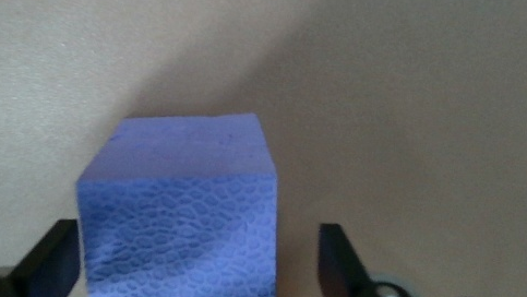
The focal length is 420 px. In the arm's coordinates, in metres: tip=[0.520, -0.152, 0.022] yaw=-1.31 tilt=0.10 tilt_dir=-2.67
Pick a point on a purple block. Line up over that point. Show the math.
Purple block: pixel (177, 191)
Spot straight below the gripper: (199, 246)
Error right in the picture ≈ -0.004 m
Error up in the picture ≈ 0.038 m
Picture right, in the arm's axes = (cos(yaw), sin(yaw)) = (cos(-1.31), sin(-1.31)) = (0.258, -0.966)
Picture up, in the arm's axes = (-sin(yaw), cos(yaw)) = (0.966, 0.258)
Move = error right · picture right + error up · picture up = -0.004 · (0.258, -0.966) + 0.038 · (0.966, 0.258) = (0.036, 0.014) m
Target = tip + move = (0.520, -0.152) + (0.036, 0.014) = (0.556, -0.138) m
Distance to move = √(0.036² + 0.014²) = 0.039 m
Lined up to begin with (within 0.02 m)? 0.039 ≥ 0.02, so no
